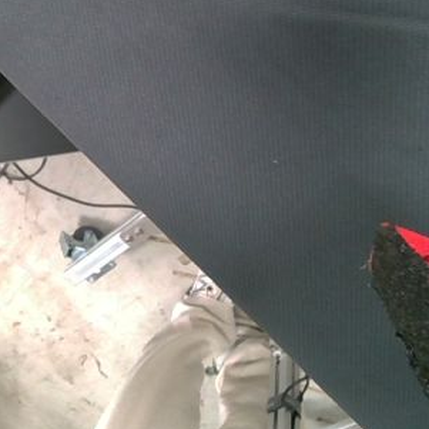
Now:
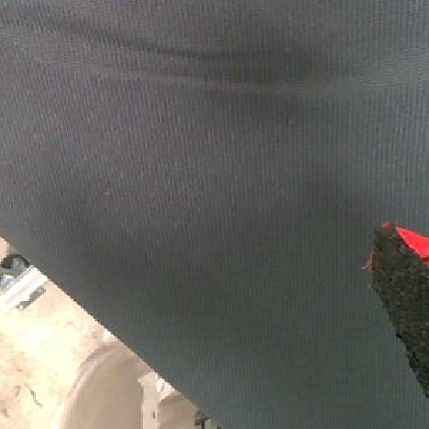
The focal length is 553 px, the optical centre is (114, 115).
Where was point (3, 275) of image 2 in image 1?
[75, 247]
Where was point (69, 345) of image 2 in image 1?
[136, 320]
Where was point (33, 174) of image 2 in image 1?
[186, 135]
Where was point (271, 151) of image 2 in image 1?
out of view
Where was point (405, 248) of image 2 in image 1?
on the gripper
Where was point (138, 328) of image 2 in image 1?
[293, 321]
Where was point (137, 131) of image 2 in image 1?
[325, 87]
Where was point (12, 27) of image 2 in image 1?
out of view
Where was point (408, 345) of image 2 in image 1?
on the gripper
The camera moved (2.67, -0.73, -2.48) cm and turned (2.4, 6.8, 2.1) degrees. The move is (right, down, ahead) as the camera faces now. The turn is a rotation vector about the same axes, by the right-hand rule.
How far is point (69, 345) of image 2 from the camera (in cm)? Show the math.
In image 1: (136, 320)
Lens distortion: small
Corrected for the turn = (136, 320) rotated by (-2.4, -6.8, -2.1) degrees = (78, 347)
Disparity in x = 78 - 69 = 9 px, too small to triangulate
Depth by eye ≈ 142.0 cm
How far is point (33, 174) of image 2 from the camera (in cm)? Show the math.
In image 1: (186, 135)
Lens distortion: small
Corrected for the turn = (186, 135) rotated by (-2.4, -6.8, -2.1) degrees = (121, 157)
Disparity in x = 121 - 33 = 88 px
Pixels from centre = 121 - 114 = 7 px
Depth = (focal length * move right - pixels from centre * move ahead) / disparity = (553 * 2.67 - 7 * (-2.48)) / 88 = (1476.51 - (-17.36)) / 88 = 1493.87 / 88 = 17.0 cm
